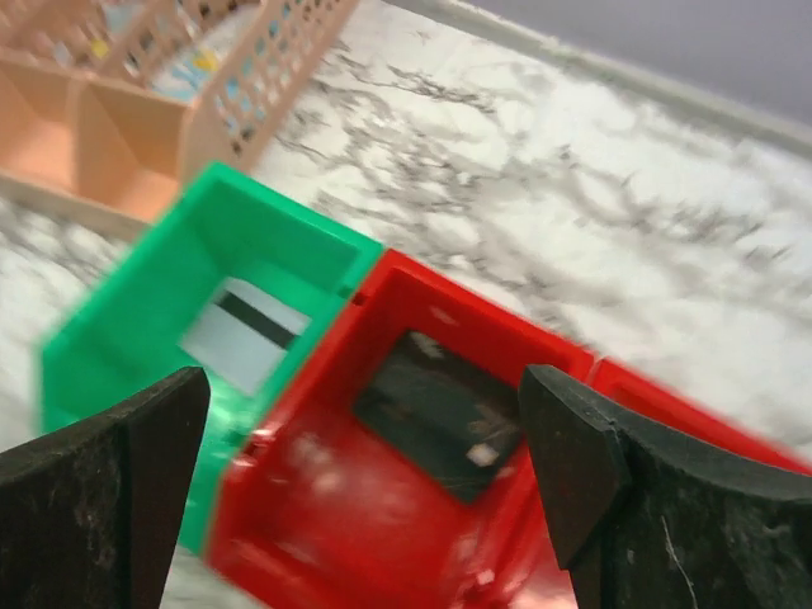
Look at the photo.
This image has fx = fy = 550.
(1) How far must the jaws travel forward to reach the level of the green bin near <222, 297>?
Solution: 158 mm.
(2) How far must the arm move sideways so the gripper is aligned with the green bin near <222, 297>?
Solution: Left 102 mm.
